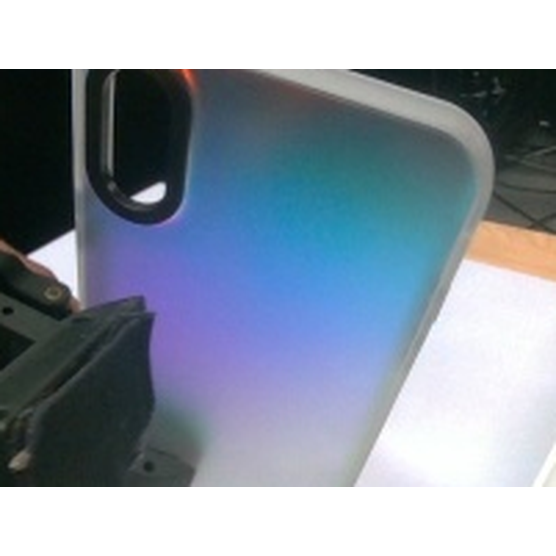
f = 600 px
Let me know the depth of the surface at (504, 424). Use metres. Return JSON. {"answer_m": 0.342}
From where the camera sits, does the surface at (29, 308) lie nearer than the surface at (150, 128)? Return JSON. {"answer": true}
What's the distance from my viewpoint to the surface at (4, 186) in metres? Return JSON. {"answer_m": 1.257}
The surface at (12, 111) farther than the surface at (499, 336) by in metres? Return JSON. {"answer_m": 0.829}
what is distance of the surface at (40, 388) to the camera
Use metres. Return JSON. {"answer_m": 0.069}
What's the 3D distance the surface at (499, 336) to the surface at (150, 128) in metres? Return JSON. {"answer_m": 1.262}
